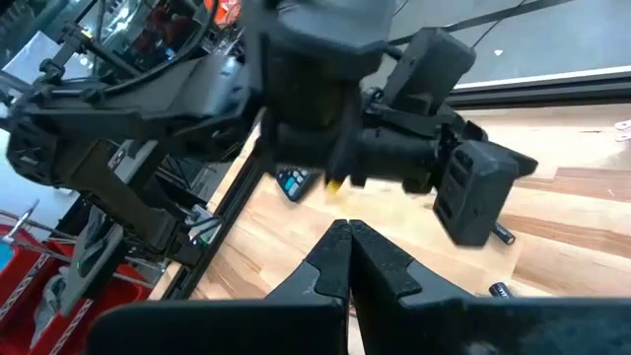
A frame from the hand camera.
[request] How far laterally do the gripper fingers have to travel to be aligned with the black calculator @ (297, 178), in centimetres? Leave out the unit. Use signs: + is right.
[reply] -5.3
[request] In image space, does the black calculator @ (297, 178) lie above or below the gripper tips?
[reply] above
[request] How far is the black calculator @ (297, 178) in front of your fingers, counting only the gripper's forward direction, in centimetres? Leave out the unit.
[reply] 42.0
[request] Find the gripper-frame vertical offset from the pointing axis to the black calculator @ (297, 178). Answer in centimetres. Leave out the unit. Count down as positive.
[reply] 14.0
